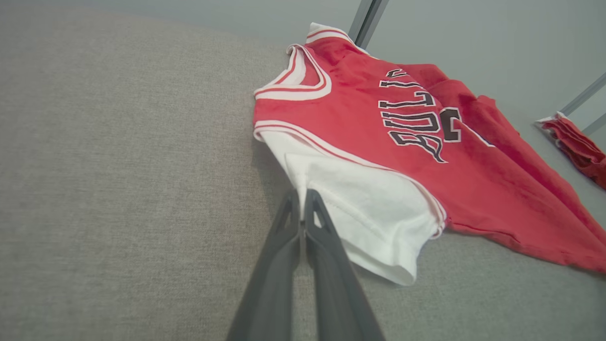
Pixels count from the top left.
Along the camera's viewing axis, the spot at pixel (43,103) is 17.4 centimeters out.
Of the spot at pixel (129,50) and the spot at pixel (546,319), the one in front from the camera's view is the spot at pixel (546,319).
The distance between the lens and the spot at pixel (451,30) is 68.1 centimeters.
